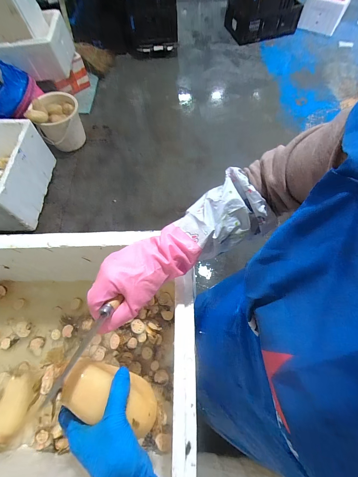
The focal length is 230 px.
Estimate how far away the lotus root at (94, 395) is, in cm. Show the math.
Edges: (64, 383), (157, 412)
Actual span ≈ 12.1 cm
Apparent span = √((157 − 64)² + (412 − 383)²) = 97 px
Distance = focal length × actual span / apparent span = 230 × 12.1 / 97 = 28.7 cm
